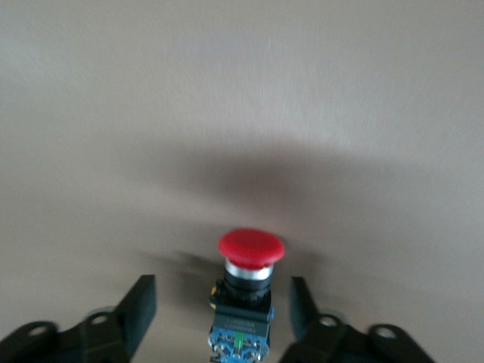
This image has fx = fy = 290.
Prompt: How far off is the button at (249, 291) from the fingertips in each gripper direction?
Response: Right: 1.4 centimetres / down: 0.3 centimetres / forward: 0.4 centimetres

